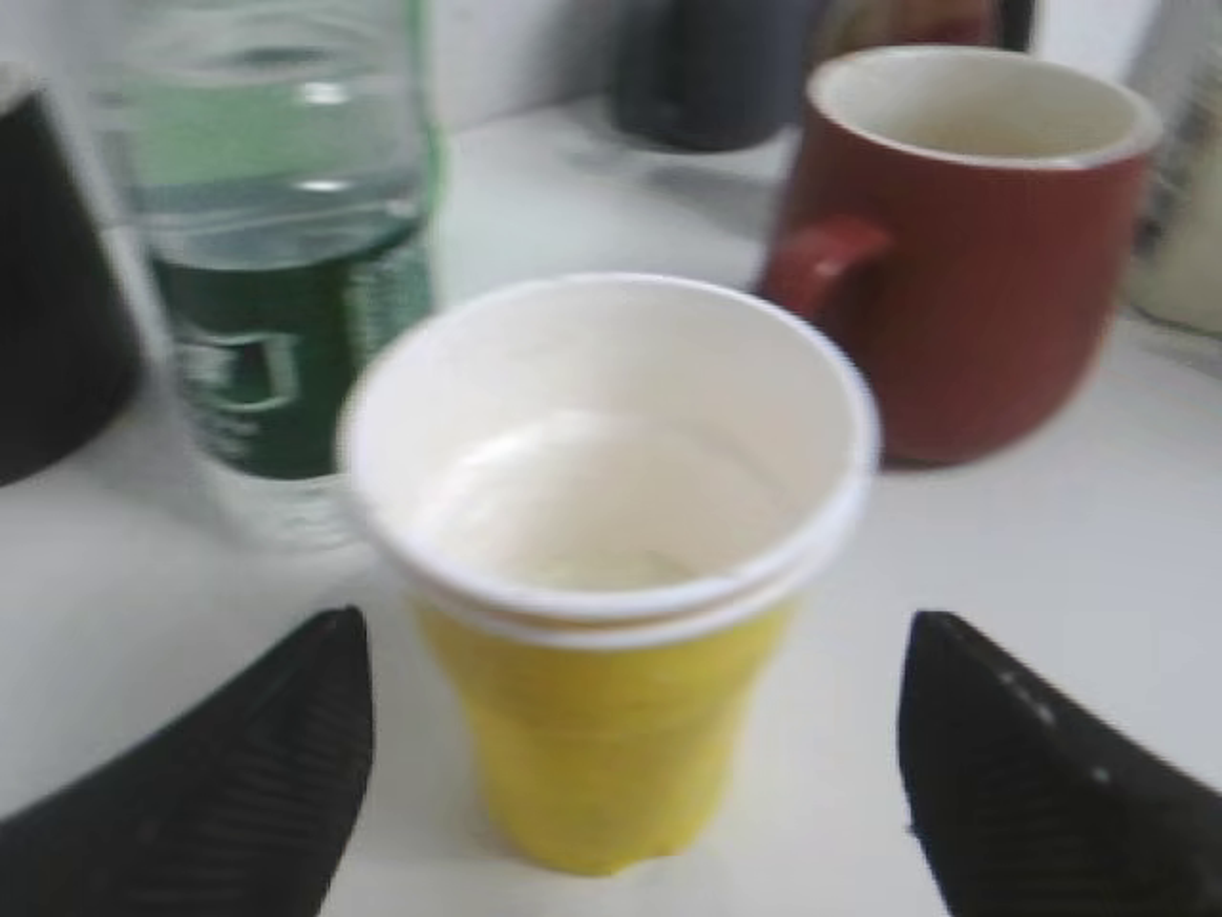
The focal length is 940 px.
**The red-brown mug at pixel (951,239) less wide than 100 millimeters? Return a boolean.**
true

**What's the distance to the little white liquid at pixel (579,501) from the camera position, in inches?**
6.1

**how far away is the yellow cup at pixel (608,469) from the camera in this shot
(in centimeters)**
15.7

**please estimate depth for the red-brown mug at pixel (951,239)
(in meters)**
0.204

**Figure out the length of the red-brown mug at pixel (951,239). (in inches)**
4.4

